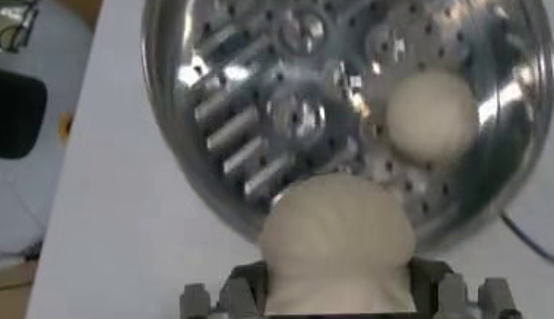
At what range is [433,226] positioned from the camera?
36.3cm

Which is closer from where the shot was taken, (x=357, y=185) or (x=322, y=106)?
(x=357, y=185)

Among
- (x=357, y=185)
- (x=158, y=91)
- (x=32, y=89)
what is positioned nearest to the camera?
(x=357, y=185)

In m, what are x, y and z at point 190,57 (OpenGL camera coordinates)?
(-0.068, 0.081, -0.398)

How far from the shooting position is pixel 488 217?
32.0cm

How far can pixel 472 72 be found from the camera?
409 mm

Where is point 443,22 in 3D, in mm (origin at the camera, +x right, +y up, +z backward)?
(149, 122, -419)

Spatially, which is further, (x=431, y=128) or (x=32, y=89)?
(x=32, y=89)

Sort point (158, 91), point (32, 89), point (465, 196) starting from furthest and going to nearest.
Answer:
point (32, 89) > point (465, 196) > point (158, 91)

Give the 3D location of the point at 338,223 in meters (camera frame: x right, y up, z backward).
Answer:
(0.029, -0.030, -0.223)

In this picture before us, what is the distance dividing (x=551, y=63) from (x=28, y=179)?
0.973m

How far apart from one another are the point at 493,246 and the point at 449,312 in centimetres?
43.5

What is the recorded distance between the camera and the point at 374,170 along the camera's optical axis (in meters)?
0.392

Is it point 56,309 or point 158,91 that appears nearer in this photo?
point 158,91

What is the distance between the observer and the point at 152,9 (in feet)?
1.085

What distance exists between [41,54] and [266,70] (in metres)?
0.823

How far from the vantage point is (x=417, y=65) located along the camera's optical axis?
0.408 metres

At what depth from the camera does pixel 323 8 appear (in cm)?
41.3

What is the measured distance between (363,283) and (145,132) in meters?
0.379

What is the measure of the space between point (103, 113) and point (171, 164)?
91 millimetres

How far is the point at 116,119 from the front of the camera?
535 mm

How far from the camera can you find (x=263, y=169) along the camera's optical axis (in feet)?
1.265

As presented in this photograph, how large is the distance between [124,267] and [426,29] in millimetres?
376
